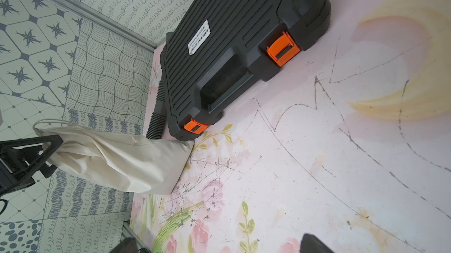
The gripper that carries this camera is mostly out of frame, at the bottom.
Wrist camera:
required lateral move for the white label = left
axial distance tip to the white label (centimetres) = 37.8
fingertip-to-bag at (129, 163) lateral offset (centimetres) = 20.7 to the left
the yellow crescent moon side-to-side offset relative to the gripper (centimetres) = 22.8 to the right
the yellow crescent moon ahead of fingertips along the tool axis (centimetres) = 13.4
